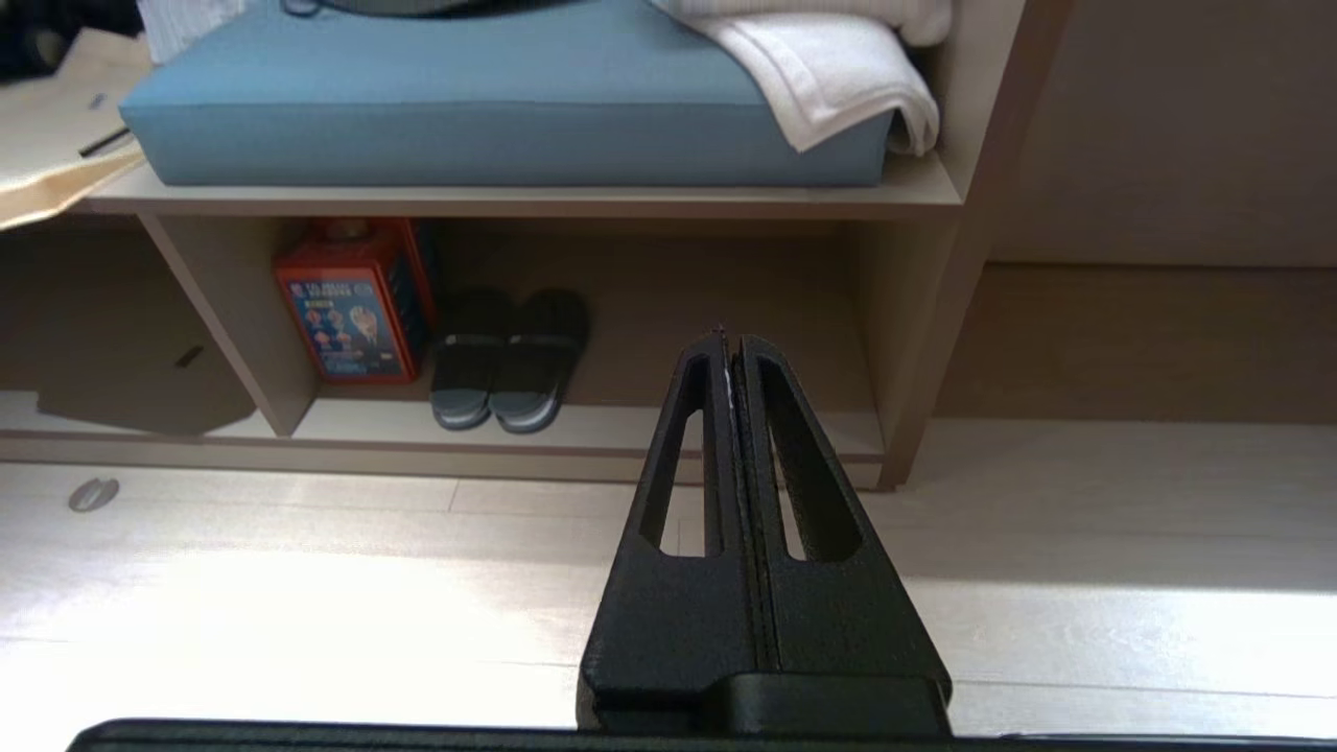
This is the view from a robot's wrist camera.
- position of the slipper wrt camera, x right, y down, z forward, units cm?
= (-18.0, -4.9, 96.7)
